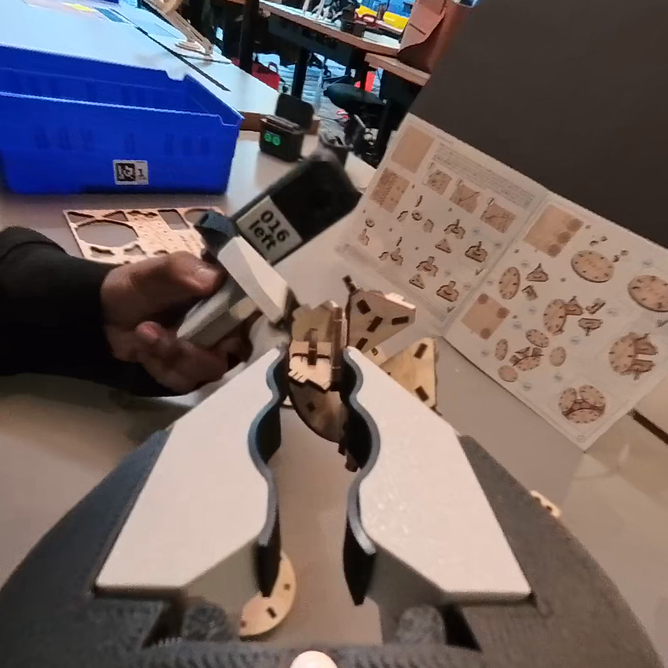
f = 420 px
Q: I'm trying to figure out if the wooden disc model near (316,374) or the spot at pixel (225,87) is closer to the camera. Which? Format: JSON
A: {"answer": "wooden disc model near (316,374)"}
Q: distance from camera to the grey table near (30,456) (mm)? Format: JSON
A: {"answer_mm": 249}
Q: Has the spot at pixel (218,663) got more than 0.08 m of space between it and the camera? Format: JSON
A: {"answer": false}
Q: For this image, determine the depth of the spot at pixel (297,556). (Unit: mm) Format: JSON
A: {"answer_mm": 243}
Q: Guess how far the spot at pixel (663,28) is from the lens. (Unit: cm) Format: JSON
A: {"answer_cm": 42.0}
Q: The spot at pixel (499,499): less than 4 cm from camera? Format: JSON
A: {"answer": false}
